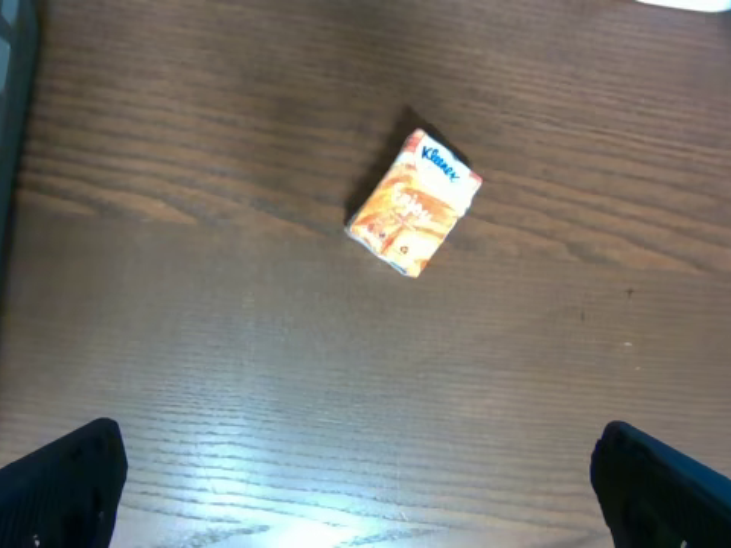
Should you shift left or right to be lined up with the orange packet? Right.
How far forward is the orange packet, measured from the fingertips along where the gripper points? 0.207 m.
